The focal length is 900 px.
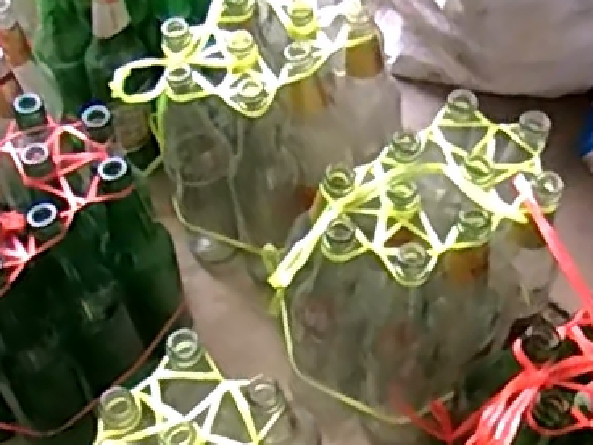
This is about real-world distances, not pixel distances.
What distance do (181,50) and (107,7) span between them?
114 mm

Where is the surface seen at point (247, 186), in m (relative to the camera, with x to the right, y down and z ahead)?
(-0.048, -0.036, 0.888)

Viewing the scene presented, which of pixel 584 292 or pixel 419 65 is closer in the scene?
pixel 584 292

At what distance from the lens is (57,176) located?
742 mm

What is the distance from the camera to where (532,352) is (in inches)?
26.80

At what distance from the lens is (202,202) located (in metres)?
1.016

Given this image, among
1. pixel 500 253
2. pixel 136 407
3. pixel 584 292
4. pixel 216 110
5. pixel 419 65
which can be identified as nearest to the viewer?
pixel 136 407

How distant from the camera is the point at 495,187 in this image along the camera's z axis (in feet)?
2.505

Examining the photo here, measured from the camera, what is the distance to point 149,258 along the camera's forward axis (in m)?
0.811

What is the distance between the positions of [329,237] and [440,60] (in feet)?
1.360

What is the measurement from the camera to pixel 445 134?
0.806 m

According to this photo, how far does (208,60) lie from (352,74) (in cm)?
14.1

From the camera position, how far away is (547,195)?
747mm

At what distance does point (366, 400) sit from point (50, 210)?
0.330 meters

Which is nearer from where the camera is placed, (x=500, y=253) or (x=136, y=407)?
(x=136, y=407)

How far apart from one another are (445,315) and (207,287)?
0.284 meters

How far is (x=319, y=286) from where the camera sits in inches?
31.11

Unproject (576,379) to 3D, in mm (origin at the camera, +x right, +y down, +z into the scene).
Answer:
(208, 117, 676)

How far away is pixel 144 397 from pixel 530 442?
0.295m

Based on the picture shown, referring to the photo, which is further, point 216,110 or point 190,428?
point 216,110

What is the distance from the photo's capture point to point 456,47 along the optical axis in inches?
40.24

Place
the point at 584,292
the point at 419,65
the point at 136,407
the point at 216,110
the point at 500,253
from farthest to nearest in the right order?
1. the point at 419,65
2. the point at 216,110
3. the point at 500,253
4. the point at 584,292
5. the point at 136,407

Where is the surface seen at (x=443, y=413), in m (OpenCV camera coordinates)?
(0.134, 0.173, 0.823)
